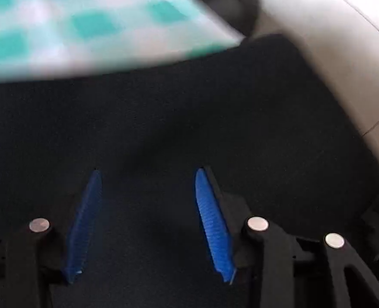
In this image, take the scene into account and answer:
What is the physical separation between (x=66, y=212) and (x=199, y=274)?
0.243ft

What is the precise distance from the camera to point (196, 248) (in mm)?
130

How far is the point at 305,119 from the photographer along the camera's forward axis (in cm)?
18.7

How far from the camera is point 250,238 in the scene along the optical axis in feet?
0.259

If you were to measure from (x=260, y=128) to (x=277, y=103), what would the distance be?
1.10 inches

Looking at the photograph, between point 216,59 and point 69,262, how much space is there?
16.3 centimetres

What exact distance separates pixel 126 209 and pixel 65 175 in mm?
36

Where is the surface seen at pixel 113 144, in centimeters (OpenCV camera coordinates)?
(-4.1, -0.4, 14.1)

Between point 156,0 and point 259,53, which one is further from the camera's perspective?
point 156,0

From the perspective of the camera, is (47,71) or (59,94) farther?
(47,71)

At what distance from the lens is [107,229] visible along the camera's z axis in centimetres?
12.4

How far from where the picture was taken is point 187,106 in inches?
6.50

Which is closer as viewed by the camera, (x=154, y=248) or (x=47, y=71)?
(x=154, y=248)

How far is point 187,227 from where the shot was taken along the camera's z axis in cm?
13.4

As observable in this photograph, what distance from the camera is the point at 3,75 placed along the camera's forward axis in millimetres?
204

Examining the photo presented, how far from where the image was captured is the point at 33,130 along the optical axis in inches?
4.87

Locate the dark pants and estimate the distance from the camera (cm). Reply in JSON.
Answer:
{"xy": [151, 119], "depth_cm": 15.4}

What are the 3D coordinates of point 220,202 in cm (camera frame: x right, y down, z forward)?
(1.2, 1.8, 9.5)
